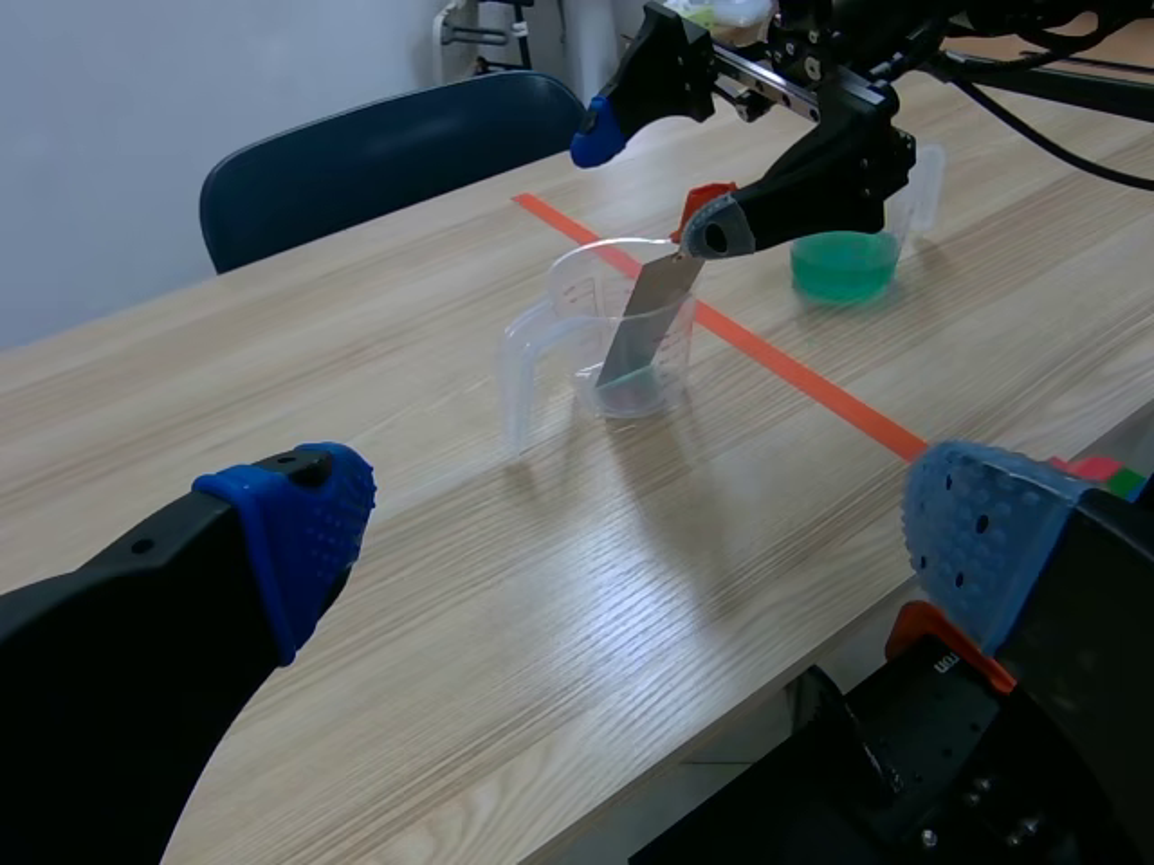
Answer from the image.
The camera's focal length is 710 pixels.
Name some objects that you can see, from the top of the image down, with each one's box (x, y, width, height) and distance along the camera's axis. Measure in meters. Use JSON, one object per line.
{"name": "dark blue chair", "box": [200, 72, 384, 200], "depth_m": 0.704}
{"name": "cup with green liquid", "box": [792, 144, 153, 161], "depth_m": 0.497}
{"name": "clear plastic measuring cup", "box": [499, 238, 195, 216], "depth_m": 0.412}
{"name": "metal spatula", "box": [597, 250, 108, 137], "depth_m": 0.380}

